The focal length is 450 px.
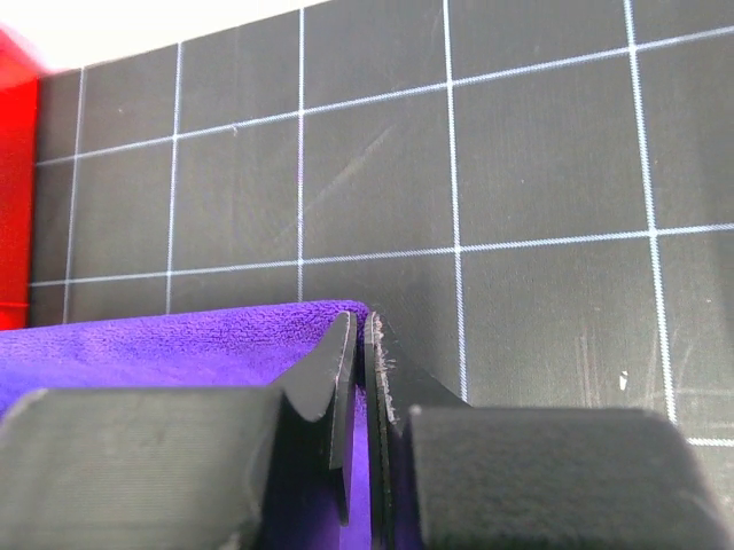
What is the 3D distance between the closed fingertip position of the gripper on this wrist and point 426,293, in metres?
0.131

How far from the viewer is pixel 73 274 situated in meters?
0.366

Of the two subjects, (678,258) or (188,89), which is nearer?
(678,258)

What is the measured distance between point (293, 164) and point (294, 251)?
0.204ft

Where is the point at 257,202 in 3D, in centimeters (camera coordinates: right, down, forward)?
(-7.9, -5.2, 32.0)

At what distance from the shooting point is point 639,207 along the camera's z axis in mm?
244

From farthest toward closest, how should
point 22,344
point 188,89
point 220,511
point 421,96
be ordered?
point 188,89
point 421,96
point 22,344
point 220,511

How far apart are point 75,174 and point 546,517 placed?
0.450m

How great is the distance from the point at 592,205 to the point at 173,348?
0.226m

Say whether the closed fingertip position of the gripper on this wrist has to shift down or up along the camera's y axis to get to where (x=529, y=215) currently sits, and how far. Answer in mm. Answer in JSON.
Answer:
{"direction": "up", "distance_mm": 52}

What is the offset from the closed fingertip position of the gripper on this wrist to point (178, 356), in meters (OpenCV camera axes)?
(-0.070, 0.014, 0.022)

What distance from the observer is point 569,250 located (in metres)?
0.252

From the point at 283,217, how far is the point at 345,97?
0.304 ft

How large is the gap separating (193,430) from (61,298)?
412 millimetres

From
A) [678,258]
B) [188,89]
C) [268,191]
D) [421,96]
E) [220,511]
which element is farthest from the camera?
[188,89]

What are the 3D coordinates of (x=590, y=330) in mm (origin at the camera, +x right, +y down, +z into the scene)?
(121, 31, 244)

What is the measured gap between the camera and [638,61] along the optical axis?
25.3 cm

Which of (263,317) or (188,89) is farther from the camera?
(188,89)

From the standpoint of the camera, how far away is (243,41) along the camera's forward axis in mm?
342

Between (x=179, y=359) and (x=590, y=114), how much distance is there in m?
0.252

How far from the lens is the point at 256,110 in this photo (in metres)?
0.330

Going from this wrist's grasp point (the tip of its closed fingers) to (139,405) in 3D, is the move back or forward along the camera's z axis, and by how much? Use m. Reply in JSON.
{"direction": "back", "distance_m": 0.115}

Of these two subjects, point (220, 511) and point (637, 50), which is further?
point (637, 50)

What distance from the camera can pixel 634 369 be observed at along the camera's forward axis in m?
0.235

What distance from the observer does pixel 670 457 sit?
1.25 inches

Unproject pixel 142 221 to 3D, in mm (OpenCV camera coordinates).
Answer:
(-177, -41, 351)

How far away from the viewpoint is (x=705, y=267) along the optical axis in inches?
9.07
